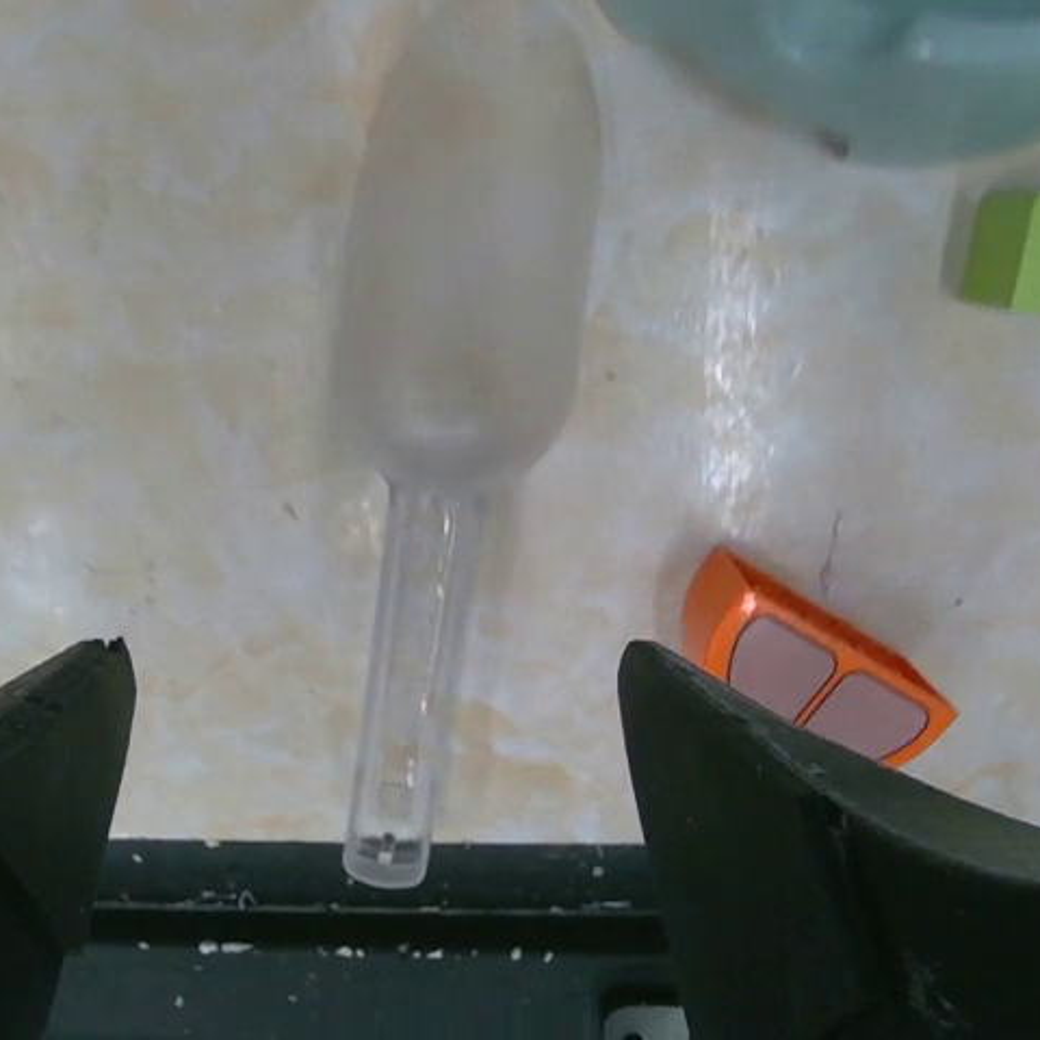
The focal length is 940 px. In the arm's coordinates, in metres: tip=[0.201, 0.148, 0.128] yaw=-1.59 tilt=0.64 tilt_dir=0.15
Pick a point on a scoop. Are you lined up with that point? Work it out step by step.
Scoop: pixel (471, 226)
Where the gripper would land, going straight down: (427, 503)
Error right in the image ≈ 0.010 m
Error up in the image ≈ 0.072 m
Image right, in the arm's axes = (cos(yaw), sin(yaw)) = (cos(-1.59), sin(-1.59)) = (-0.019, -1.000)
Image up, in the arm's axes = (-sin(yaw), cos(yaw)) = (1.000, -0.019)
Move = error right × image right + error up × image up = 0.010 × (-0.019, -1.000) + 0.072 × (1.000, -0.019) = (0.072, -0.011) m
Target = tip + move = (0.201, 0.148) + (0.072, -0.011) = (0.273, 0.137) m
Length of the move = √(0.072² + (-0.011)²) = 0.073 m
Lined up (within 0.02 m)? 0.073 ≥ 0.02, so no
